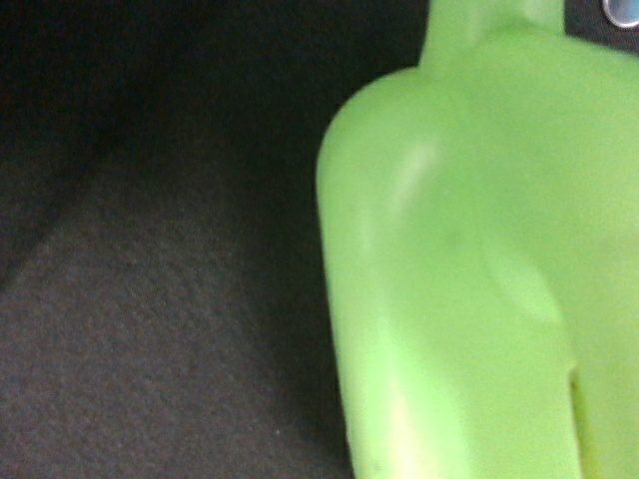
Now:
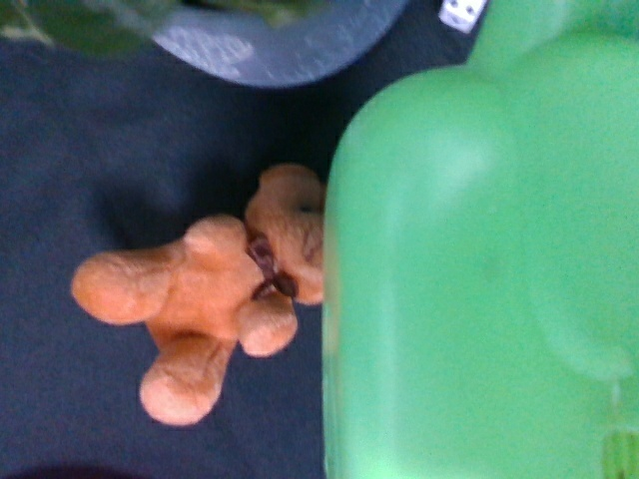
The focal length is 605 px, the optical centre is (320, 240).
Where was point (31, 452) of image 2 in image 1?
out of view
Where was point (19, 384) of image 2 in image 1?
out of view
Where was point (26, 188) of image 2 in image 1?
out of view
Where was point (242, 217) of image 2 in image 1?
out of view
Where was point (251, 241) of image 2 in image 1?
out of view
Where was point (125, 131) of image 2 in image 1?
out of view
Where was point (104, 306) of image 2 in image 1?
out of view
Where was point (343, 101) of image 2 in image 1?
out of view
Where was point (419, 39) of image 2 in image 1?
out of view
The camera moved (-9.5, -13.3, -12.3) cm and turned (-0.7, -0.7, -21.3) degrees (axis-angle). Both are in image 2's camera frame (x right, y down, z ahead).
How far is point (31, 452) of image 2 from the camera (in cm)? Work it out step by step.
In image 1: out of view, so can't triangulate
Depth ≈ 29.6 cm
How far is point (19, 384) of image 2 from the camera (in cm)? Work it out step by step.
In image 1: out of view, so can't triangulate
Depth ≈ 29.7 cm
